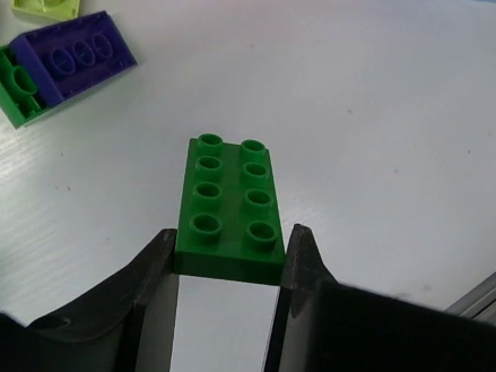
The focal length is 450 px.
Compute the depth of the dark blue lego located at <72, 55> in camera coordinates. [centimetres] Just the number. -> 20.3
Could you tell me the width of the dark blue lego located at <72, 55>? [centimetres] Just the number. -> 3.1
